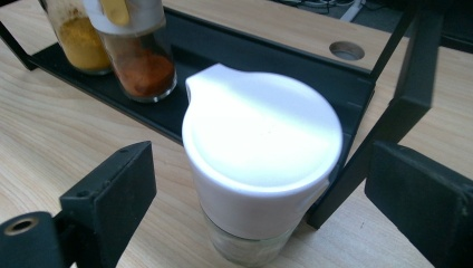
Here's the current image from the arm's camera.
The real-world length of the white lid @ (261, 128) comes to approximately seven centimetres.
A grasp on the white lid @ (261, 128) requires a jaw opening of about five centimetres.
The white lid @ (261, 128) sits nine centimetres from the camera.
